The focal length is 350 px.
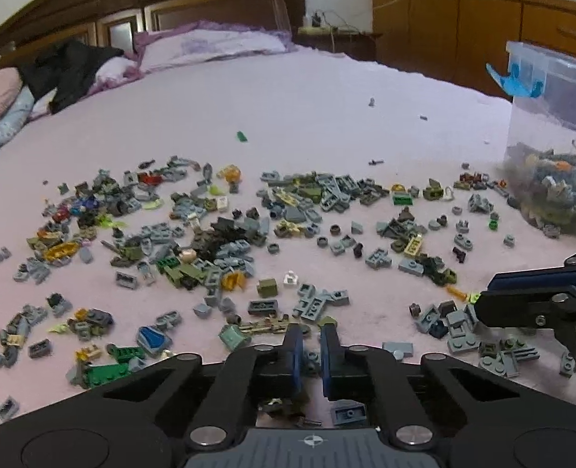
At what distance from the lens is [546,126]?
21.4 cm

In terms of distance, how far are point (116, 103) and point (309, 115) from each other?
2.141 feet

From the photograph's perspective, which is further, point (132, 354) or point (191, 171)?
point (191, 171)

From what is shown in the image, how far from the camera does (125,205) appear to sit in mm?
305

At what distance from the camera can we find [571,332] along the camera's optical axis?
0.327ft

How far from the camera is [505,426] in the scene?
0.052 m

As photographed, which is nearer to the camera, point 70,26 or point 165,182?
point 165,182

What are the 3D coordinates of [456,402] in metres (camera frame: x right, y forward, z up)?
(0.037, 0.064, -0.037)

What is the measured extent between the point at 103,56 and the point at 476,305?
1.663 m

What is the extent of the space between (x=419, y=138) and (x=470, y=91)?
0.427 meters

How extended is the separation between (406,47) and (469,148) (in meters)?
1.739

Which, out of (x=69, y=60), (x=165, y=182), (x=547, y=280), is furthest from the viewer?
(x=69, y=60)

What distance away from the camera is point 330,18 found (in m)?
1.764

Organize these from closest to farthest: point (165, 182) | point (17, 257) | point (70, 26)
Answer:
1. point (17, 257)
2. point (165, 182)
3. point (70, 26)

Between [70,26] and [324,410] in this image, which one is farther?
[70,26]

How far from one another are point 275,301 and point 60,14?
207.9cm

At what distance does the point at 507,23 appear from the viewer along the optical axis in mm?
1092

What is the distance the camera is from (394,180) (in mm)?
315

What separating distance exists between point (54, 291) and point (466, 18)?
1830mm

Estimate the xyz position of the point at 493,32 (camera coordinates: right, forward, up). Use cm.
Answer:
(89.3, 118.1, 92.4)

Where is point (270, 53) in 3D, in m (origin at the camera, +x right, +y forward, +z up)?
(-0.089, 1.406, 0.799)

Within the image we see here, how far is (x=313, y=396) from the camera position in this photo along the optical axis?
0.147 m

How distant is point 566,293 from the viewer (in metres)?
0.116
